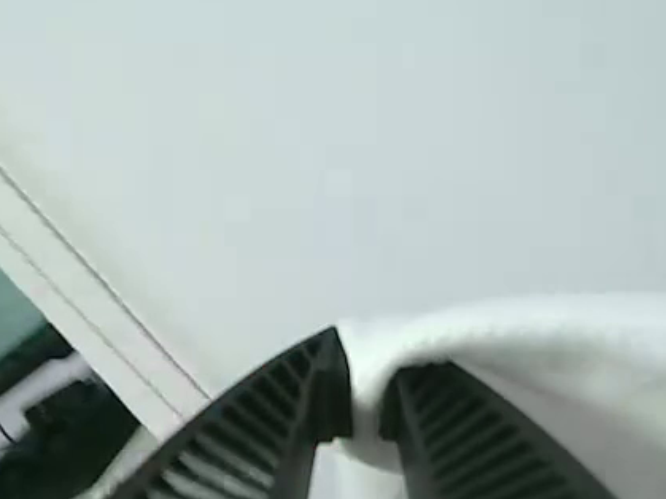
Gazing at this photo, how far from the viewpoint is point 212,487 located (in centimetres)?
9.4

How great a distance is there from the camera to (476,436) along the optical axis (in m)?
0.102

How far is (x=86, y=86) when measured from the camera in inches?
22.89

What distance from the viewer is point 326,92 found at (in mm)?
549

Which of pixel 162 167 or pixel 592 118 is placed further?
pixel 162 167

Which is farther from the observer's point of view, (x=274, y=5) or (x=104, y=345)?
(x=104, y=345)

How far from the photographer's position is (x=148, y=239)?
62.1 centimetres

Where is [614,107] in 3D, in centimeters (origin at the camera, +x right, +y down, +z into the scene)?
(20.9, -10.6, 51.4)

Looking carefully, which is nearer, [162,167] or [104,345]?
[162,167]

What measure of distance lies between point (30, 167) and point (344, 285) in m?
0.274

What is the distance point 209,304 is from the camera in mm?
633

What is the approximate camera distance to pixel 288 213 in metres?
0.590

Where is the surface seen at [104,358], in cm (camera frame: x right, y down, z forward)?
(-20.0, 9.5, 65.8)

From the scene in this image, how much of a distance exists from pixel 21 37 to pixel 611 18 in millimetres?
446

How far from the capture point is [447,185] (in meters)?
0.557

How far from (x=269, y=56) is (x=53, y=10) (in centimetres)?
16.8

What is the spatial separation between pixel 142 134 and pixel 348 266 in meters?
0.196

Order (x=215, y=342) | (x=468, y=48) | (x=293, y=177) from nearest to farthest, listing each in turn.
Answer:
(x=468, y=48), (x=293, y=177), (x=215, y=342)

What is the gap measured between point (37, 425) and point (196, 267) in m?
0.313

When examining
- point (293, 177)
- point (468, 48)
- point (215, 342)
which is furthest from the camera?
point (215, 342)

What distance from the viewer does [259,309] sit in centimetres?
62.5

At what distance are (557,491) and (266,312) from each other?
0.544 m

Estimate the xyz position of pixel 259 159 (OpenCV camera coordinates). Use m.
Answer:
(-0.058, -0.072, 0.578)
